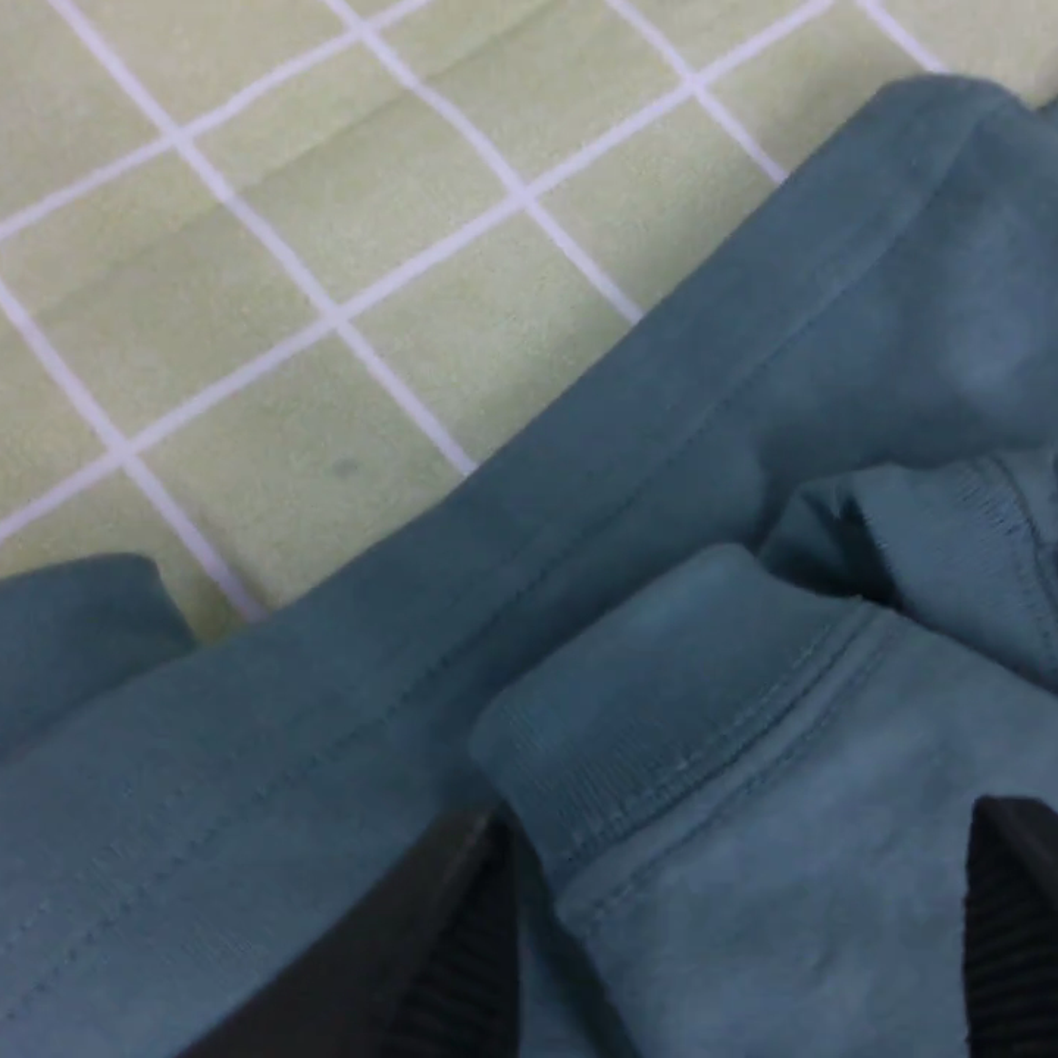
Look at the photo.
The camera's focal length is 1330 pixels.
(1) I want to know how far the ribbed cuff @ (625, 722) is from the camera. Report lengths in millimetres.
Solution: 179 mm
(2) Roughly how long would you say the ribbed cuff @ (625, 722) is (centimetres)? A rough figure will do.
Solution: 5 cm
